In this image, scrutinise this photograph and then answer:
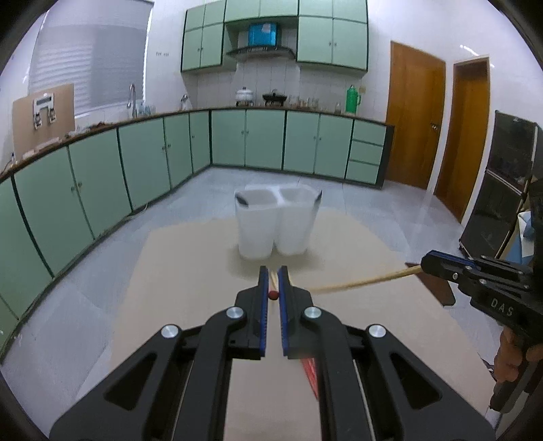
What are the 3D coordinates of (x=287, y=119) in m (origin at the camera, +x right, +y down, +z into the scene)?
(0.158, -1.094, 2.021)

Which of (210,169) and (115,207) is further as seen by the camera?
(210,169)

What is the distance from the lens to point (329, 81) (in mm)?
2101

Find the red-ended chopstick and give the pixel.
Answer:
(273, 295)

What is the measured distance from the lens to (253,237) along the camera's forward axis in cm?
36.0

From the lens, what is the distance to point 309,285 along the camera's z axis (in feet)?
1.120

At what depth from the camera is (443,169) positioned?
6.775 ft

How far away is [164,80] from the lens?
182.0 cm

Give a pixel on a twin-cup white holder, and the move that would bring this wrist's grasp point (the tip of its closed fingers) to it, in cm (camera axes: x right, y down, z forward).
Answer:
(275,221), offset (0.4, -3.8, 22.1)

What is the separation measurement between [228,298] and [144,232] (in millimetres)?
1250

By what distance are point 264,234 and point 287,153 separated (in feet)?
6.670

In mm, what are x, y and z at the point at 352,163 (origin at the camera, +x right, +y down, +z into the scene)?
(859, -639, 2083)

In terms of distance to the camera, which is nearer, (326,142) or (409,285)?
(409,285)

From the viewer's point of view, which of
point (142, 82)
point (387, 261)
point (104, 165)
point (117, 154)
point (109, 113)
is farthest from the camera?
point (142, 82)

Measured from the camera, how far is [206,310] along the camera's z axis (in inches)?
11.14

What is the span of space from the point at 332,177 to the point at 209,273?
211.8 centimetres

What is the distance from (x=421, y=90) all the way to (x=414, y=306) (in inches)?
114.58

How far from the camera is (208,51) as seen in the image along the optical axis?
1822 mm

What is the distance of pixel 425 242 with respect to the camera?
4.306ft
